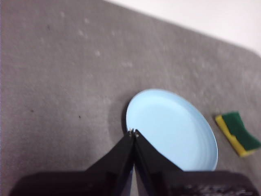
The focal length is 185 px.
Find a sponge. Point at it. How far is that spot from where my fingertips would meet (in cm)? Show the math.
Where the fingertips would meet: pixel (133, 135), depth ≈ 13.3 cm
Sponge: pixel (238, 133), depth ≈ 43.9 cm
Ahead = object depth − fingertip depth = 43.9 − 13.3 = 30.6 cm
Right of the fingertips ≈ 24.8 cm
Down from the fingertips ≈ 5.6 cm
Straight-line distance = √(ahead² + right² + down²) = √(30.6² + 24.8² + 5.6²) = 39.8 cm
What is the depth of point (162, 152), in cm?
33.8
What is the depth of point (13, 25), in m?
0.393
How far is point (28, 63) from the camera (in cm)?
34.7
